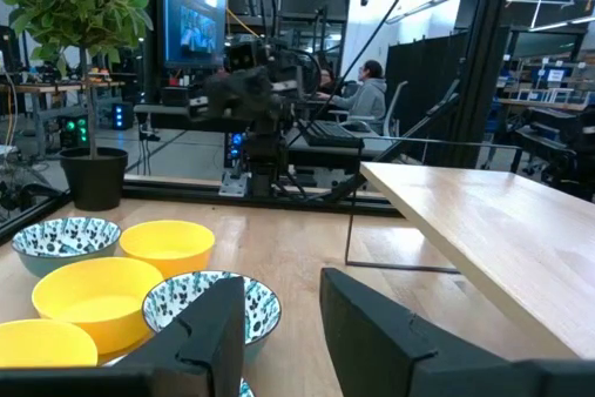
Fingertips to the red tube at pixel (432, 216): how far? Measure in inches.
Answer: I can't answer that: there isn't a red tube in the photo.
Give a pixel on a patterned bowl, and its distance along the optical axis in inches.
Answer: (262, 310), 13.8 in
